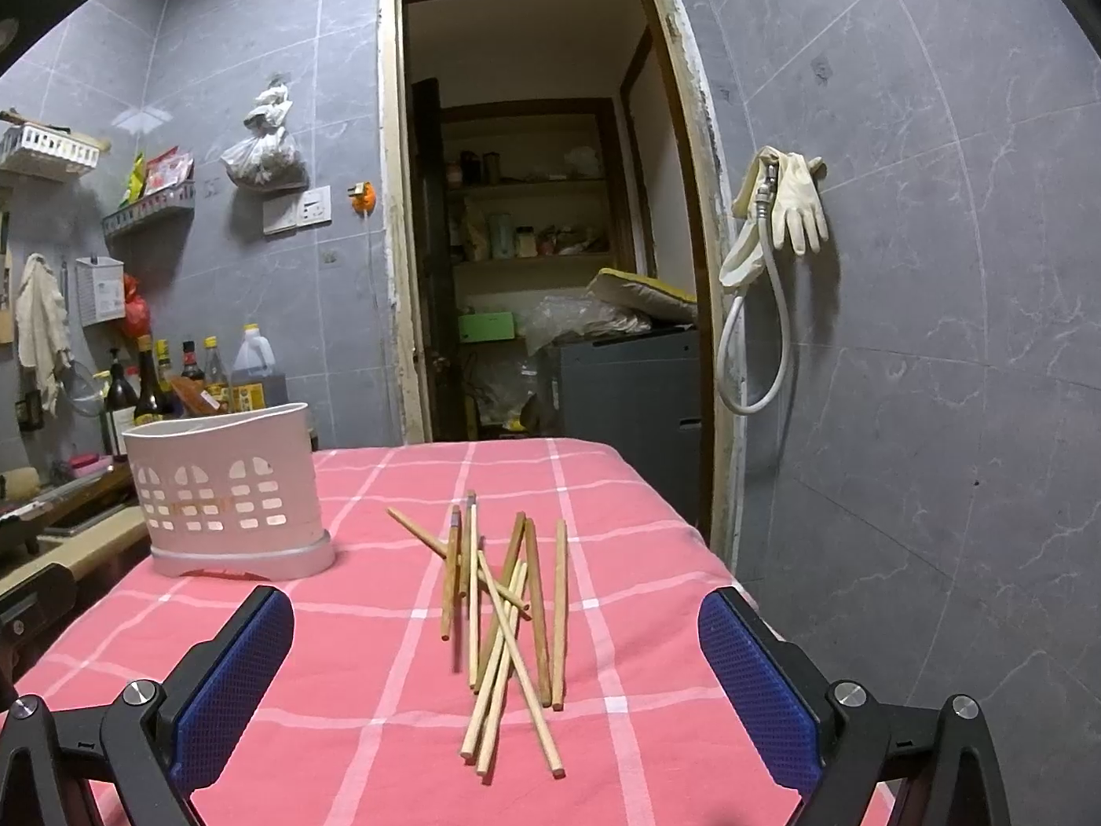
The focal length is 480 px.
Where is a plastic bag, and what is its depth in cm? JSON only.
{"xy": [585, 316], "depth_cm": 142.4}
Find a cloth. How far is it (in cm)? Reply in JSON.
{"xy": [345, 805], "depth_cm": 13.9}
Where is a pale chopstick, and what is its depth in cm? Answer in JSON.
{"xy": [506, 632], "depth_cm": 23.8}
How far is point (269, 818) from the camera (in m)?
0.13
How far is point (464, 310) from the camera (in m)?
2.21
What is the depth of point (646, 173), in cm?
176.6
